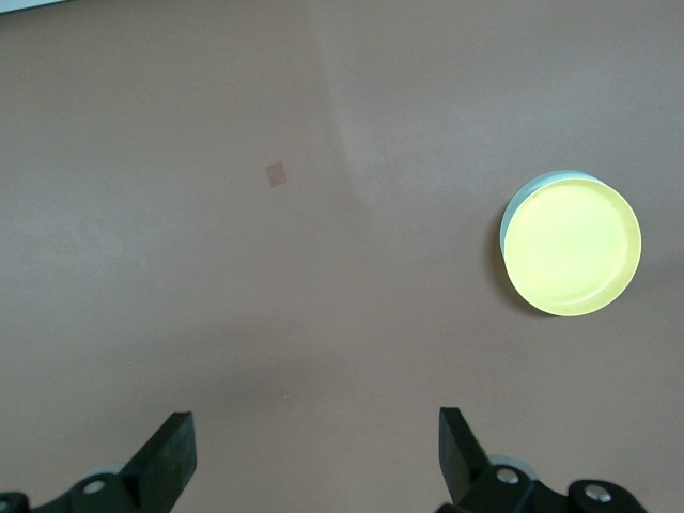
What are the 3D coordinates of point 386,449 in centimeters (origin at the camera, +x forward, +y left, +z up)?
(60.7, -6.0, -27.7)

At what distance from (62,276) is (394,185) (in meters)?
0.488

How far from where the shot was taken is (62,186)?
573 mm

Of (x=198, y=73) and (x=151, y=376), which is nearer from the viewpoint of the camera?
(x=198, y=73)

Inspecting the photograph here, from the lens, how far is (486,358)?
59.6 cm

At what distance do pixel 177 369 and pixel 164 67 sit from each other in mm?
421

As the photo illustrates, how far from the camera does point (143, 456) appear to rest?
0.118 m

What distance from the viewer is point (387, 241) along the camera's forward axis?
581 millimetres

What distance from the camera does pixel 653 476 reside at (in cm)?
61.2

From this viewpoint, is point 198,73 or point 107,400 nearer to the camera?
point 198,73

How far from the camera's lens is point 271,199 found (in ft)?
1.887

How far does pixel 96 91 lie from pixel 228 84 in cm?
18.1

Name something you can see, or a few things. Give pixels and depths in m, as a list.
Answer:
- yellow plate (572, 245): 0.579 m

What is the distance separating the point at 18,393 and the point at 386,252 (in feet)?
1.876

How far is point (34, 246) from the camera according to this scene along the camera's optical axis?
580 mm

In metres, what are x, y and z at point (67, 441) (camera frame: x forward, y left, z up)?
(0.605, 0.409, -0.267)

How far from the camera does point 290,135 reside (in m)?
0.567
